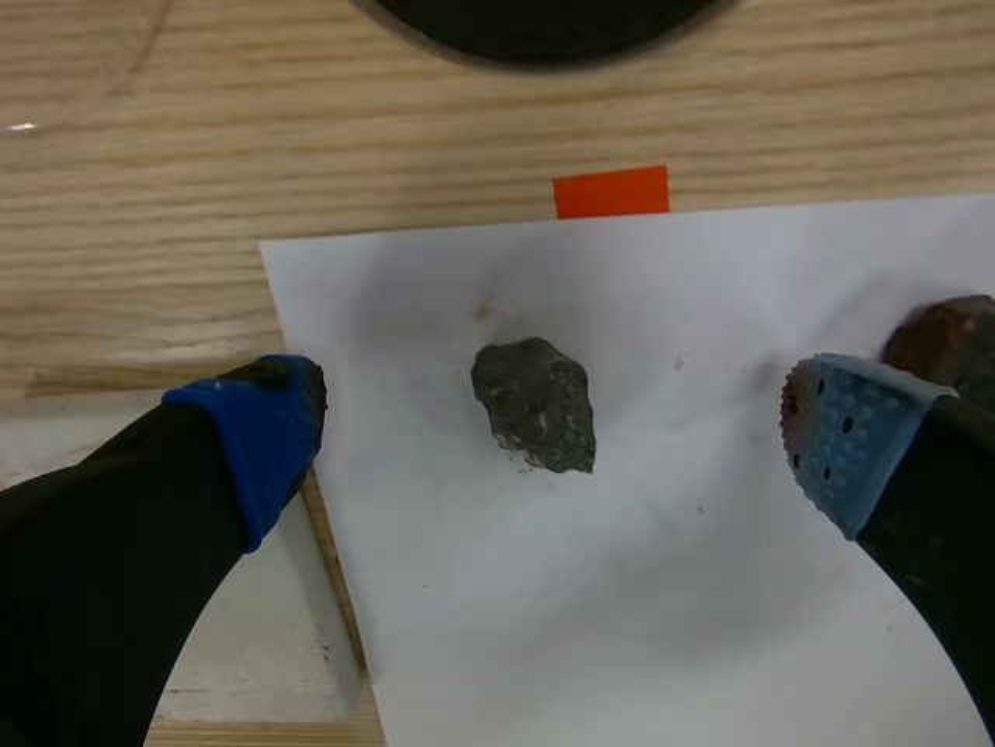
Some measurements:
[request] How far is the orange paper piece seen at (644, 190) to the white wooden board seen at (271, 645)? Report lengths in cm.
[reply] 14
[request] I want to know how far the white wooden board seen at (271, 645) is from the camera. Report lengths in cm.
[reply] 15
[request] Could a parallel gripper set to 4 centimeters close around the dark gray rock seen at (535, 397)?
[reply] Yes.
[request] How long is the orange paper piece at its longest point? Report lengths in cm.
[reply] 2
